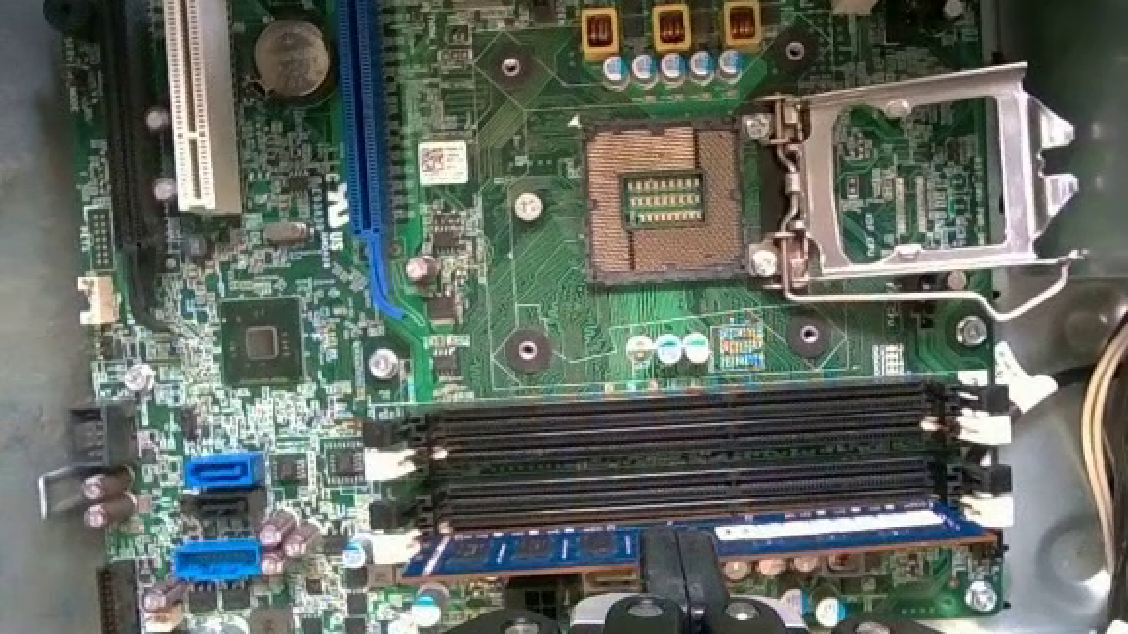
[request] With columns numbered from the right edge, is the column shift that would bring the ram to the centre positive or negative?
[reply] positive
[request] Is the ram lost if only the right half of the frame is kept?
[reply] no
